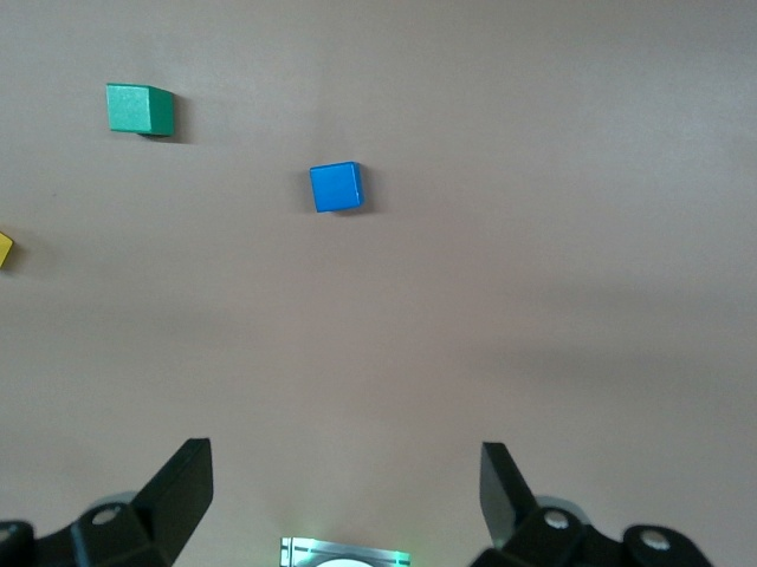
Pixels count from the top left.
Q1. To center the gripper on the blue block near (337, 188), go left or right? Format: JSON
A1. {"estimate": "left"}

Q2. Give the vertical distance between the gripper's pointing direction and the blue block near (337, 188) in the hand-mounted camera view. Measure in cm. Format: JSON Positive means down.
A2. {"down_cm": -12.6}

Q3. Tell me how much farther the gripper must advance to line up with the blue block near (337, 188). Measure in cm. Format: JSON
A3. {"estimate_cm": 35.8}

